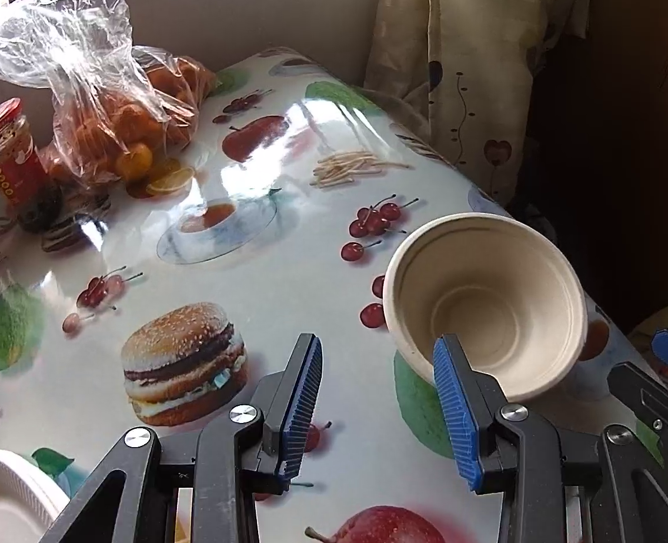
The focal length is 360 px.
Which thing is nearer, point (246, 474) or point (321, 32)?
point (246, 474)

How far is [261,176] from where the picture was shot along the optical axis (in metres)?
0.336

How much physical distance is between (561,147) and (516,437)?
0.937 m

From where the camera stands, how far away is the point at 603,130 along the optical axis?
62.8cm

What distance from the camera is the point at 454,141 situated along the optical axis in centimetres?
47.4

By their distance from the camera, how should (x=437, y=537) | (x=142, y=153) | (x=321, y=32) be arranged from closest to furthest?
(x=437, y=537) < (x=142, y=153) < (x=321, y=32)

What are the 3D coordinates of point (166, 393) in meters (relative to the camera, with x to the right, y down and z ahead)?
(-0.115, 0.082, 0.217)

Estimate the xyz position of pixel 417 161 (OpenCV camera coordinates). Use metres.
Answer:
(0.081, -0.108, 0.337)

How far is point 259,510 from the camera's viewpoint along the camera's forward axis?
0.583 feet

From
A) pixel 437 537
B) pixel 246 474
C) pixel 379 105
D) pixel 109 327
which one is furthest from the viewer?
pixel 379 105

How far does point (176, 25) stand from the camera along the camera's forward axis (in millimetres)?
423

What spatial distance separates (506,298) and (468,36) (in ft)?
1.169

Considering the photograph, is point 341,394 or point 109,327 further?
point 109,327

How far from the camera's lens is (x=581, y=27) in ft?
1.795

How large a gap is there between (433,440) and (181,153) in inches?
14.35

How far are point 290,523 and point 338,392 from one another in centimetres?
9.1

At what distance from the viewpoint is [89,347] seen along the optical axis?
23.1cm

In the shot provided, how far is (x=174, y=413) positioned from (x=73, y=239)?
212 mm

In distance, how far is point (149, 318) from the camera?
9.78 inches

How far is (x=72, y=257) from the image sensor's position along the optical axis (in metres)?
0.278

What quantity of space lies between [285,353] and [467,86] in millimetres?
417

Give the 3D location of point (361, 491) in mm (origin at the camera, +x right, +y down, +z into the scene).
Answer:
(13, 131, 186)

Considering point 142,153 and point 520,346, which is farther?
point 142,153
